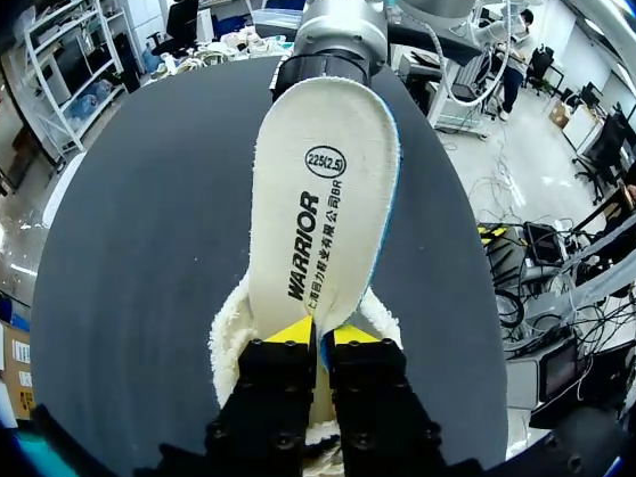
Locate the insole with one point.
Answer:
(321, 182)

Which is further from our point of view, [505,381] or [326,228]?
[505,381]

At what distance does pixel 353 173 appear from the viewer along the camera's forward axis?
3.14 inches

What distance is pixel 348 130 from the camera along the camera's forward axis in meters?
0.076

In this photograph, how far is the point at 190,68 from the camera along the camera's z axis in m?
0.797

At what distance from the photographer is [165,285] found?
0.679ft

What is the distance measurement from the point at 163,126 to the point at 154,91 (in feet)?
0.743

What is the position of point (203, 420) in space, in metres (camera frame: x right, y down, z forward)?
(-0.103, 0.163, 0.150)

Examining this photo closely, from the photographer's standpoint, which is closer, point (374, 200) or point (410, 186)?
point (374, 200)

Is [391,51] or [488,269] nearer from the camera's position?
[488,269]

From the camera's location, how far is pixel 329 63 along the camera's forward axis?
0.132m

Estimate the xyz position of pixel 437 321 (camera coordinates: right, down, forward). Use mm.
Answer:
(109, 77, 194)

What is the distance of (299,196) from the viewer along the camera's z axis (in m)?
0.090

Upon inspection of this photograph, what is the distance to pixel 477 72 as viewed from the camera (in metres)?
1.152

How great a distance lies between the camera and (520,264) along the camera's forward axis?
707mm

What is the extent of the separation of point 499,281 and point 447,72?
1122mm

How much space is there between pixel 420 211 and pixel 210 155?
0.270m

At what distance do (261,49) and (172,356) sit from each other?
119.6 cm
